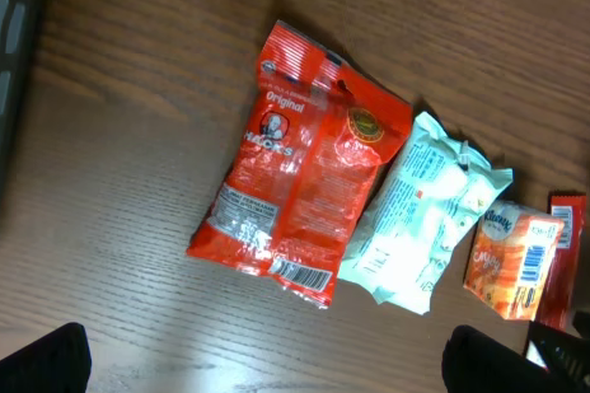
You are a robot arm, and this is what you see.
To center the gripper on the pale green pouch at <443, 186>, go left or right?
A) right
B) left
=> A)
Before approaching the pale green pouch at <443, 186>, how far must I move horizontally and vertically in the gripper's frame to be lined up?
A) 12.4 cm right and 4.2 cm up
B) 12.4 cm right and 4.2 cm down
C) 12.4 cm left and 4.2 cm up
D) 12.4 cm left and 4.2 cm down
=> B)
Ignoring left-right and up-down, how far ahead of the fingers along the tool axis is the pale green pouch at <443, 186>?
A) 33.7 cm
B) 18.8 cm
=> B)
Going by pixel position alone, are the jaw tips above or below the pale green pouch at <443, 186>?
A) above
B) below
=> B)
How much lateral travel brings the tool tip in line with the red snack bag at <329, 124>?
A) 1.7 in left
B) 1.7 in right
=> B)
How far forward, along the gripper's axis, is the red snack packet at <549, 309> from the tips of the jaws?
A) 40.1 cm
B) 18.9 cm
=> B)
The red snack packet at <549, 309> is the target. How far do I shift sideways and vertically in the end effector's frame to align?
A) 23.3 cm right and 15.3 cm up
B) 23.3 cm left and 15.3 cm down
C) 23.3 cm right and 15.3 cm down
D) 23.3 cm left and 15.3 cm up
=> C)
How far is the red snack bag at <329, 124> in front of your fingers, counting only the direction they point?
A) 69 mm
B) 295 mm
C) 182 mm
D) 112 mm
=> C)
